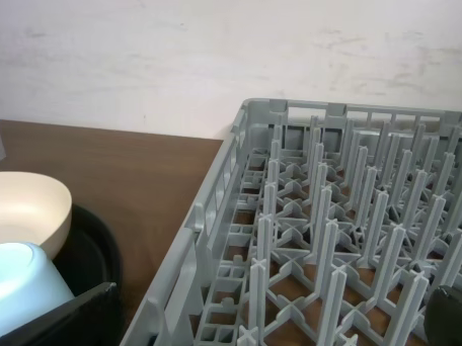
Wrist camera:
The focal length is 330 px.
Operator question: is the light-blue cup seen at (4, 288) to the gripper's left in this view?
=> yes
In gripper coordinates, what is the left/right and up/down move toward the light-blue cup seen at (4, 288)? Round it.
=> left 17 centimetres, then down 7 centimetres
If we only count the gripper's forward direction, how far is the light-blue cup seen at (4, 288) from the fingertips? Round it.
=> 8 centimetres
